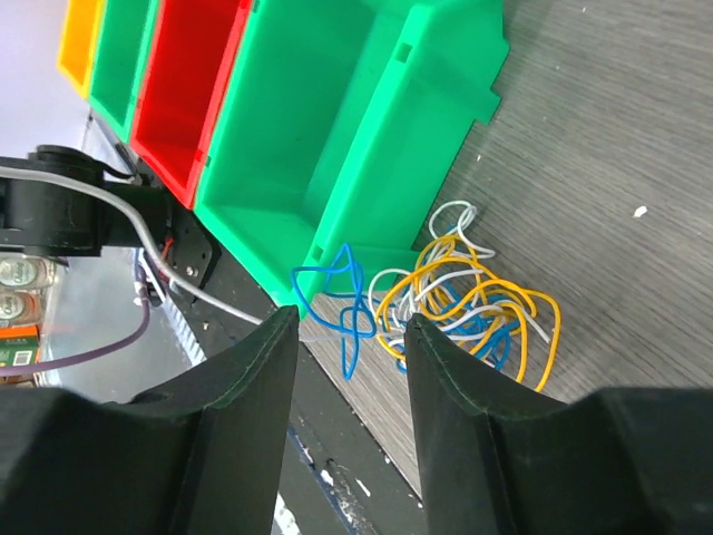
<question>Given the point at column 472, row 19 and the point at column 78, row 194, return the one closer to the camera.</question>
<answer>The point at column 472, row 19.</answer>
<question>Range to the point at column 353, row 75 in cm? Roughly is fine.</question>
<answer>About 28 centimetres.</answer>
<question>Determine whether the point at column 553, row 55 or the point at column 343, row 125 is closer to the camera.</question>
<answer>The point at column 553, row 55.</answer>
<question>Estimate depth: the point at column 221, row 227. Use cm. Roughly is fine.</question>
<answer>About 25 centimetres.</answer>
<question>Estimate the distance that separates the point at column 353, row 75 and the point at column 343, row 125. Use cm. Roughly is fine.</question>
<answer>About 3 centimetres.</answer>
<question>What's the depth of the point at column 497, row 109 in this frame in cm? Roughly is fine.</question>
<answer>About 22 centimetres.</answer>
